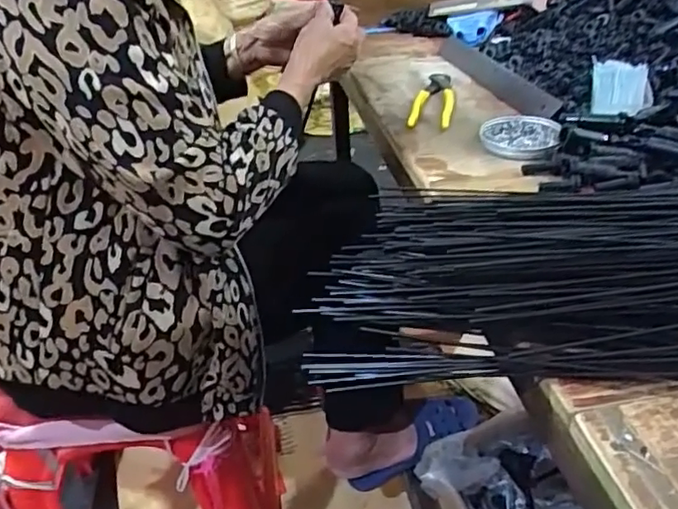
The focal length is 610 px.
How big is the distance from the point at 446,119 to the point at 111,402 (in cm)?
51.3

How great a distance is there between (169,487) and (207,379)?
0.566 meters

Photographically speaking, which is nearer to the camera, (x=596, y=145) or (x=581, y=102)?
(x=596, y=145)

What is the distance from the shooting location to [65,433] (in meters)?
0.772

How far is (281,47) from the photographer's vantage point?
2.762 feet

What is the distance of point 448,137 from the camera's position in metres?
0.708

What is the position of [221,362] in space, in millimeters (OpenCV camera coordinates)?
(-140, 128, 721)

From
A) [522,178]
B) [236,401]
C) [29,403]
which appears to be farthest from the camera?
[236,401]

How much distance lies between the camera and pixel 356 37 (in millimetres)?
731

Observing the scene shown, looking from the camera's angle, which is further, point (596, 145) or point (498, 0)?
point (498, 0)

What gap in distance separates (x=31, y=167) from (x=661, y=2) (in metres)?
0.796

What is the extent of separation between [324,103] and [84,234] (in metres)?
1.752

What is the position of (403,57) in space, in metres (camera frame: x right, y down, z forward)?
(0.101, -0.310, 0.954)

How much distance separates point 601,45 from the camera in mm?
814

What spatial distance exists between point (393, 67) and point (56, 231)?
0.543 meters

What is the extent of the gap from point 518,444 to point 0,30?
89.0 cm

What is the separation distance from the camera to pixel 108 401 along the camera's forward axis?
0.706m

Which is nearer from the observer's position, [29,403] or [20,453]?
[29,403]

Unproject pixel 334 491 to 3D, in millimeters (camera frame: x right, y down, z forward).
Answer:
(-8, 434, 1113)

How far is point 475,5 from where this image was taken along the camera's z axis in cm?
102.0

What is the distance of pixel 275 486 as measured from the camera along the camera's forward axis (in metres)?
1.109

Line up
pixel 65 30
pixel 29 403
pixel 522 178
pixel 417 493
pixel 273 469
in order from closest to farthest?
pixel 65 30 → pixel 522 178 → pixel 29 403 → pixel 417 493 → pixel 273 469

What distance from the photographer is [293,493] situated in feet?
3.623
